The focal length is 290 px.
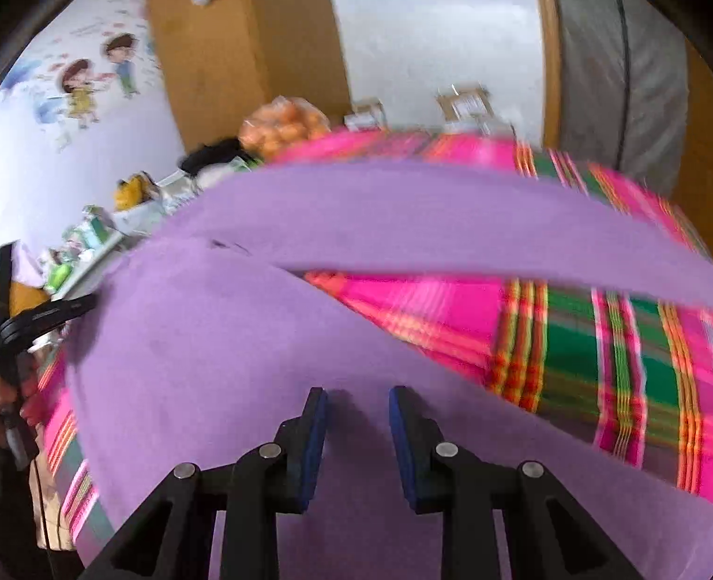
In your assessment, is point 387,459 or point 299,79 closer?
point 387,459

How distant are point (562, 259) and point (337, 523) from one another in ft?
0.750

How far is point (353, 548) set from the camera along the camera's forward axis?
0.079m

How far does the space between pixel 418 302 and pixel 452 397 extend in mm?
71

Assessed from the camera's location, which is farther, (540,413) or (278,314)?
(278,314)

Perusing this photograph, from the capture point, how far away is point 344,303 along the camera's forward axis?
19.0cm

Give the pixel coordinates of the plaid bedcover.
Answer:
(611, 361)

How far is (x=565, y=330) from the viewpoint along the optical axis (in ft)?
0.454

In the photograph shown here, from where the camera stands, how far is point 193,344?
17.6 centimetres

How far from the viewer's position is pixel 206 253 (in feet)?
0.839

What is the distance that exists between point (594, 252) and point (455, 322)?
0.512ft

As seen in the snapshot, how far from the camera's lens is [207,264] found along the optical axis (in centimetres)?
24.2

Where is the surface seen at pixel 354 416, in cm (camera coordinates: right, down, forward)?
(-0.1, 5.8, 12.4)

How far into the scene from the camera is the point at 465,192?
26.8 cm

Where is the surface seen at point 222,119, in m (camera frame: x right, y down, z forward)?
(-0.552, -0.729, 0.954)

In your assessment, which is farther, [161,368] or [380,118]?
[380,118]

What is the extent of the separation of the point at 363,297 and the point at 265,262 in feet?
0.293

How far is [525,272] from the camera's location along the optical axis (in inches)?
7.09
